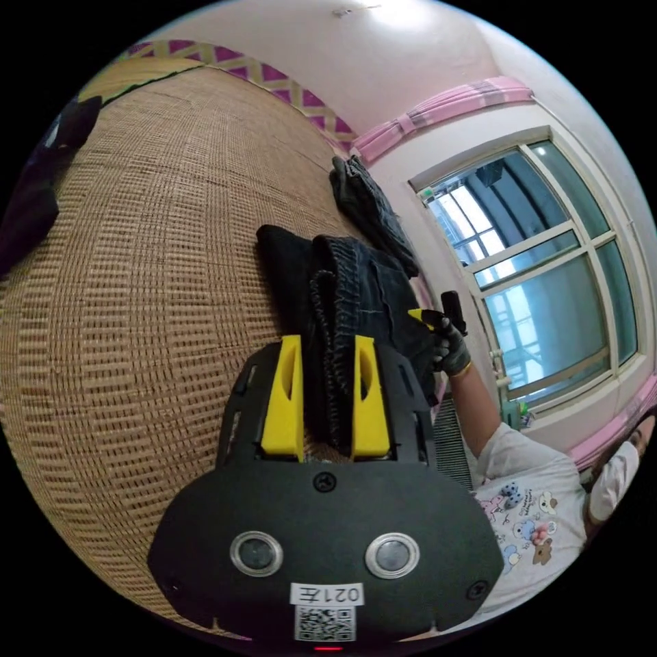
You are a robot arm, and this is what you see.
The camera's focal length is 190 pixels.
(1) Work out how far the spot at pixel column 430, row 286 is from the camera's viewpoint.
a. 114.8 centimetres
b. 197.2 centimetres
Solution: a. 114.8 centimetres
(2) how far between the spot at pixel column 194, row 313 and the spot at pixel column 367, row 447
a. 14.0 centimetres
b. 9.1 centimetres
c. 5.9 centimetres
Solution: a. 14.0 centimetres
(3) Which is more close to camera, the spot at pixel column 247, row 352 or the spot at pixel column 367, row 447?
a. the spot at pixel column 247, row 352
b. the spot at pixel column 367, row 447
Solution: b. the spot at pixel column 367, row 447
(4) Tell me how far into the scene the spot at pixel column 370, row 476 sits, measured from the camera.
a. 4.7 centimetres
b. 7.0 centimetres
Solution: a. 4.7 centimetres
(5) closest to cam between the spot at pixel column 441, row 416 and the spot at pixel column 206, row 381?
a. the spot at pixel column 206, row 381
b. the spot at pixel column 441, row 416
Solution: a. the spot at pixel column 206, row 381
